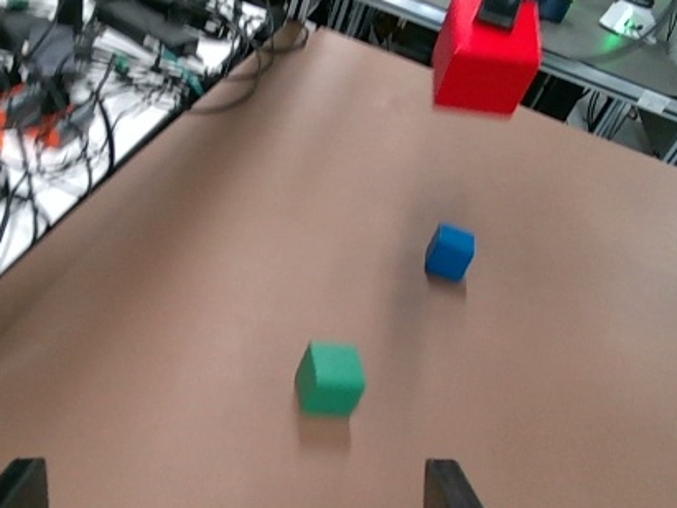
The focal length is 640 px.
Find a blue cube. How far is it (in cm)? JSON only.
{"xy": [450, 253], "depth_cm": 83.8}
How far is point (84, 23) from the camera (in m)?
1.135
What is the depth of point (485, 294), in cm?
85.8
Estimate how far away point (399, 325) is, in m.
0.756
